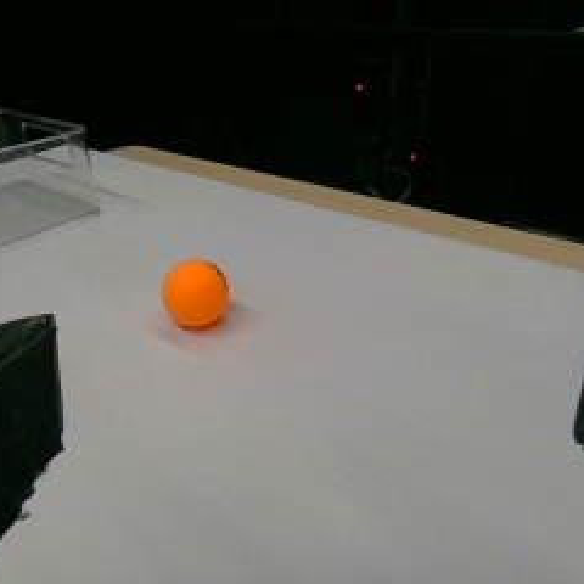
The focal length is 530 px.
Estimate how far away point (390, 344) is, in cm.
30.1
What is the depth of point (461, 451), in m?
0.231
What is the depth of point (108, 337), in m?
0.318
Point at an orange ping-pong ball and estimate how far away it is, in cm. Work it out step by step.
Location: (195, 285)
Opposite edges: (194, 259), (194, 327)
Span in the image = 327 − 259 = 68 px
Actual span ≈ 4.0 cm
Depth = focal length × actual span ÷ span in the image = 530 × 4.0 ÷ 68 = 31.2 cm
